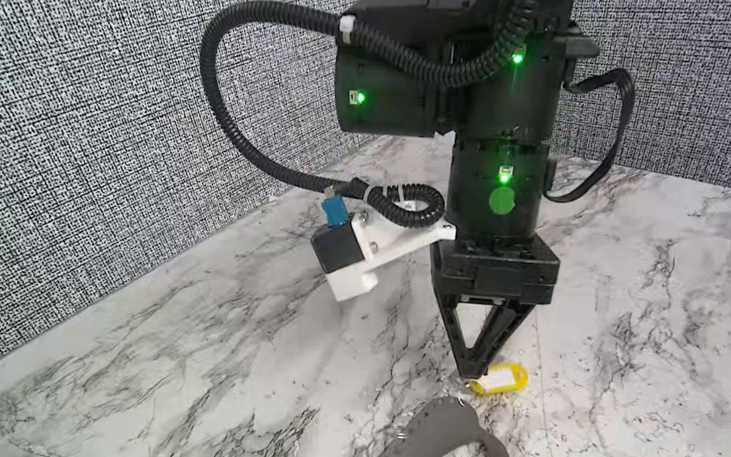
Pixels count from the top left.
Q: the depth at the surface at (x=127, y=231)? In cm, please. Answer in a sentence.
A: The camera's distance to the surface at (x=127, y=231) comes out to 57.1 cm.
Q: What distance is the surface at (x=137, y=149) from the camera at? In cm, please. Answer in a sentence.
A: Along the camera's viewing axis, the surface at (x=137, y=149) is 56.6 cm out.
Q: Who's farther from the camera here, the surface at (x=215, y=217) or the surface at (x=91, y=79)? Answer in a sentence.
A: Of the surface at (x=215, y=217) and the surface at (x=91, y=79), the more distant from the viewpoint is the surface at (x=215, y=217).
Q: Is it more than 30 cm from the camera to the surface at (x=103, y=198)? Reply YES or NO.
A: YES.
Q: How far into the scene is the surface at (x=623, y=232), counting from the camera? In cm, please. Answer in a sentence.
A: From the viewpoint of this photo, the surface at (x=623, y=232) is 53.2 cm away.
